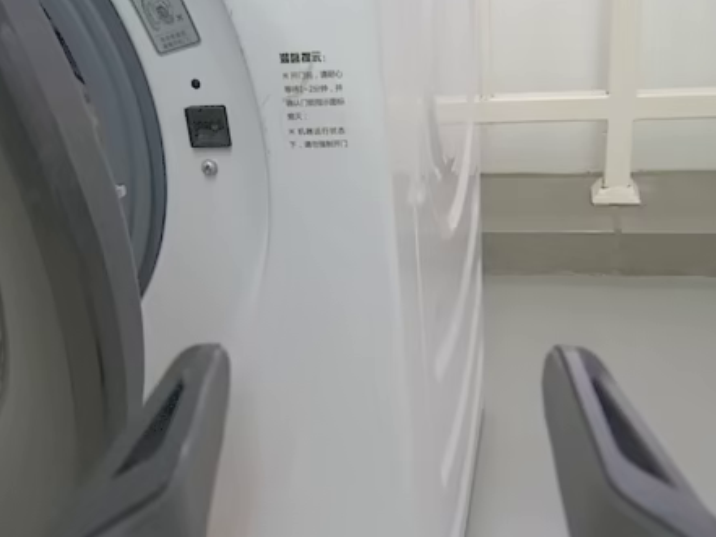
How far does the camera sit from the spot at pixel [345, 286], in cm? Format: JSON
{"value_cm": 40.1}
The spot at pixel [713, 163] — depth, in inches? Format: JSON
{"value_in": 51.0}
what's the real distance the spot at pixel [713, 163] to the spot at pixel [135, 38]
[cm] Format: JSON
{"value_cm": 114.3}
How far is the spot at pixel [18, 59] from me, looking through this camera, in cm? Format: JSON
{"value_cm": 24.1}
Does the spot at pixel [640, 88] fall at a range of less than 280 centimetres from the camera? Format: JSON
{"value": true}
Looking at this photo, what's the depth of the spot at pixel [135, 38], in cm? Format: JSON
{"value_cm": 38.3}
